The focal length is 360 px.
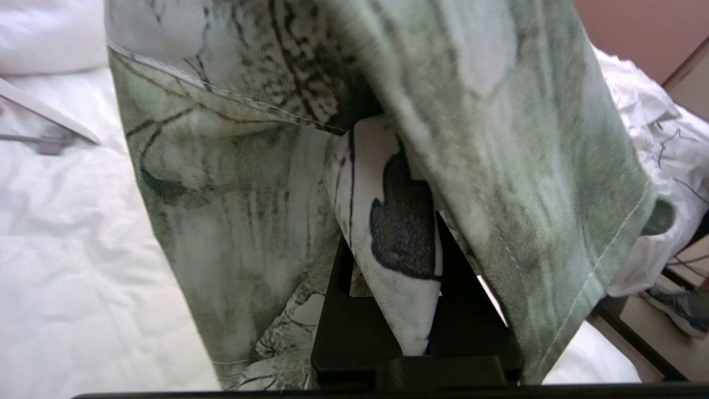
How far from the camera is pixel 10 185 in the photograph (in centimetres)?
49.1

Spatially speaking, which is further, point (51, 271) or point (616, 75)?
point (616, 75)

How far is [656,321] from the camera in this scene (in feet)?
4.616

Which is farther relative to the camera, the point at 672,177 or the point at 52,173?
the point at 672,177

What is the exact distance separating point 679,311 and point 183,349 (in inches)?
71.32

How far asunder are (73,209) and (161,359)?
259 mm

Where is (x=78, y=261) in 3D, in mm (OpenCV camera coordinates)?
(-340, 69, 439)

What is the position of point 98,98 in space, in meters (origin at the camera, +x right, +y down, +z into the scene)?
(-0.470, -0.199, 0.652)

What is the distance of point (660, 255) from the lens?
91.8 centimetres

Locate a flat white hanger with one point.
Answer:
[50, 113]

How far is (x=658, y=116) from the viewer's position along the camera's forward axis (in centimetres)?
116.0

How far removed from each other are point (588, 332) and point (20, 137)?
3.054 feet

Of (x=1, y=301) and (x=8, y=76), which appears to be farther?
(x=8, y=76)

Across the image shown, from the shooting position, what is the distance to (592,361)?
512 mm

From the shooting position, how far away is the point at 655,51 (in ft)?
6.841

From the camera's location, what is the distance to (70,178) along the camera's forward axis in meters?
0.523

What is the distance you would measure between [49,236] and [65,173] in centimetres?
12.2

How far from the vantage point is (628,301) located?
144.5cm
